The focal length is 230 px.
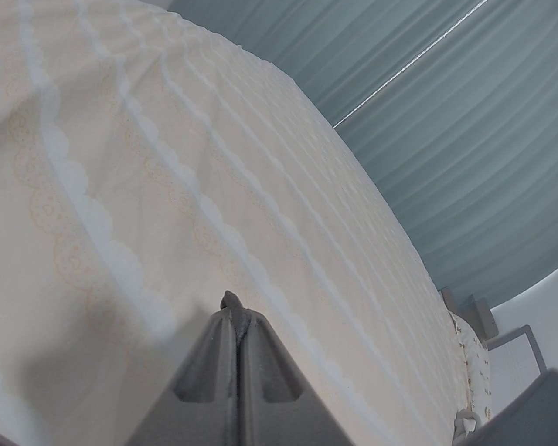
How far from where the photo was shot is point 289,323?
0.163m

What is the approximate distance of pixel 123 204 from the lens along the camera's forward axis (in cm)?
10.4

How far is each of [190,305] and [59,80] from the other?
0.567 feet

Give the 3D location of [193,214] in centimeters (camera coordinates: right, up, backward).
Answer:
(-5.6, 0.5, -14.1)

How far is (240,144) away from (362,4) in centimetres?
142.1

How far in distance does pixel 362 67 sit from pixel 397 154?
1.734ft

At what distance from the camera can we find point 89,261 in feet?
0.258

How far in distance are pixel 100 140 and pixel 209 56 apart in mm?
333

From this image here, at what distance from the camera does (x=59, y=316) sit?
0.197ft

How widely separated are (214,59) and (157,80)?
219 mm

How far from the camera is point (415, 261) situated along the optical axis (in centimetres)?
85.1

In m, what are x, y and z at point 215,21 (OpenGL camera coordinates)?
(-0.401, 1.448, -1.197)

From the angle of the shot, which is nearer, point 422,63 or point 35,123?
point 35,123

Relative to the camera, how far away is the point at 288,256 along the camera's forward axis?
20.3cm

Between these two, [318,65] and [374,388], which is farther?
[318,65]

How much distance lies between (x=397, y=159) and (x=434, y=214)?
1.326ft

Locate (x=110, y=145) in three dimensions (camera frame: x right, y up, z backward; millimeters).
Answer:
(-103, 47, -110)

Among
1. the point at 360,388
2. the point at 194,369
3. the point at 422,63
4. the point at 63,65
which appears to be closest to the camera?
the point at 194,369

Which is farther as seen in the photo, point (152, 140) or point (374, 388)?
point (374, 388)

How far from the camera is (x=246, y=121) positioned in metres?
0.285

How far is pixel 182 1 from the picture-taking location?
3.852 ft

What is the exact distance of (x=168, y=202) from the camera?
129mm

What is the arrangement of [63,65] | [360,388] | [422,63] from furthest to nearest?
[422,63], [360,388], [63,65]
